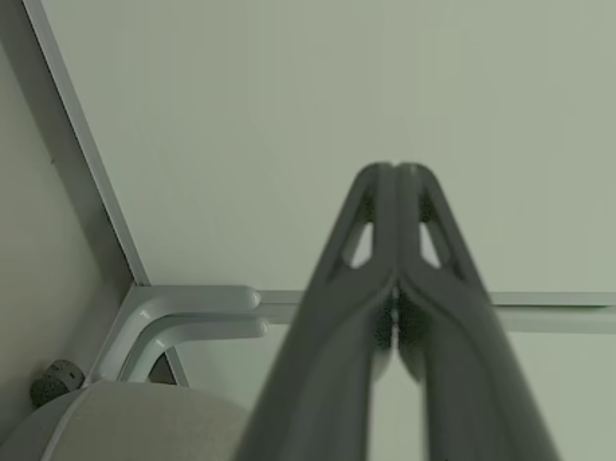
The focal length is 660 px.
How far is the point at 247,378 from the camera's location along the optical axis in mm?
1062

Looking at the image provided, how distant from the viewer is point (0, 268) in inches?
30.70

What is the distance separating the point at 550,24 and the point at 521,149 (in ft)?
0.497

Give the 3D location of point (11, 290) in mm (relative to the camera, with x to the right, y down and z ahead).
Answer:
(-337, 66, 801)

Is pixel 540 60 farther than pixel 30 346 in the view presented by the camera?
No

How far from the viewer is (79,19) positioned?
2.279 feet

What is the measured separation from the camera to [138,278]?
94.8cm

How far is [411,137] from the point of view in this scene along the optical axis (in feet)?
2.366

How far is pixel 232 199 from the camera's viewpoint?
2.708 feet

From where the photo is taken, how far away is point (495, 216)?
2.546ft

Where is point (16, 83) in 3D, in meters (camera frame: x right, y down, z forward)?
(-0.338, -0.173, 0.783)

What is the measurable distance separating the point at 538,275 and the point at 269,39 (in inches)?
17.73

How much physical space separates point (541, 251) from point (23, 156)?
63.6cm

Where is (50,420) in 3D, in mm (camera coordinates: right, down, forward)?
(-275, 202, 765)

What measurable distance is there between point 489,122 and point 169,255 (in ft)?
1.519

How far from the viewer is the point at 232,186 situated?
81.3 cm

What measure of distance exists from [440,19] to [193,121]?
0.305 metres

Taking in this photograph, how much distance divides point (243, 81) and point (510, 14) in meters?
0.290

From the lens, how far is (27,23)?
31.20 inches
